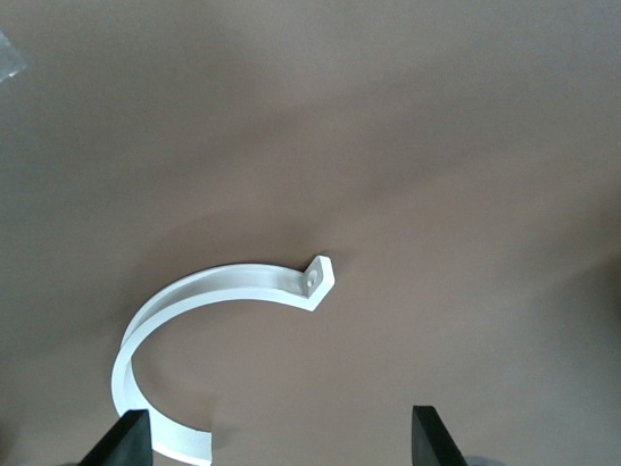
From where the picture was taken, the white curved bracket at pixel (189, 301) is about 9.5 inches away.
From where the picture was taken, pixel (612, 235) is about 11.9 inches away.
From where the picture was taken, pixel (380, 438) is about 14.4 inches away.
From where the picture was taken, pixel (354, 333) is about 12.0 inches away.
